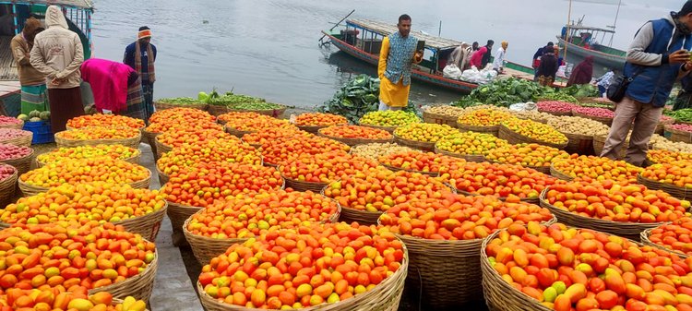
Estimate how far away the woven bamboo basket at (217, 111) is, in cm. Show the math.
Opposite edges: (207, 109), (228, 111)
Actual size ≈ 37.1 cm
Size in the image = √((228 - 207)² + (111 - 109)²) = 21 px
Focal length ≈ 470 px
Distance from the camera = focal length × actual size / size in the image = 470 × 37.1 / 21 = 830.3 cm
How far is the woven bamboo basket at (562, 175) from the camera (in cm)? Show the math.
Opposite edges: (550, 166), (572, 180)
Actual size ≈ 25.4 cm
Size in the image = √((572 - 550)² + (180 - 166)²) = 26 px
Distance from the camera = focal length × actual size / size in the image = 470 × 25.4 / 26 = 459.2 cm
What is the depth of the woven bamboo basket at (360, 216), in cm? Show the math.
Opposite edges: (340, 212), (378, 218)
Actual size ≈ 29.3 cm
Size in the image = √((378 - 340)² + (218 - 212)²) = 38 px
Distance from the camera = focal length × actual size / size in the image = 470 × 29.3 / 38 = 362.4 cm
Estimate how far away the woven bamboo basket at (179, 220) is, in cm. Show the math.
Opposite edges: (181, 204), (181, 247)
Actual size ≈ 33.7 cm
Size in the image = 247 - 204 = 43 px
Distance from the camera = focal length × actual size / size in the image = 470 × 33.7 / 43 = 368.3 cm
